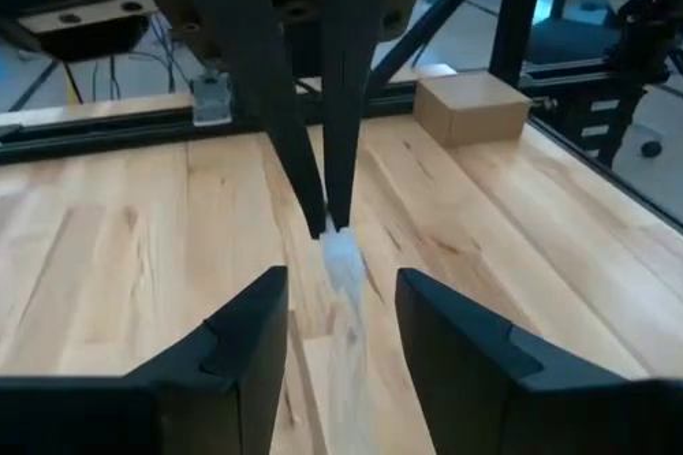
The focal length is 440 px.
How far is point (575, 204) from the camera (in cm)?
44.4
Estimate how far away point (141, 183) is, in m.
0.51
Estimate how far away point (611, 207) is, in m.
0.44
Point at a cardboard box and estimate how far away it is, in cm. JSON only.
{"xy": [469, 111], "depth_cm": 52.4}
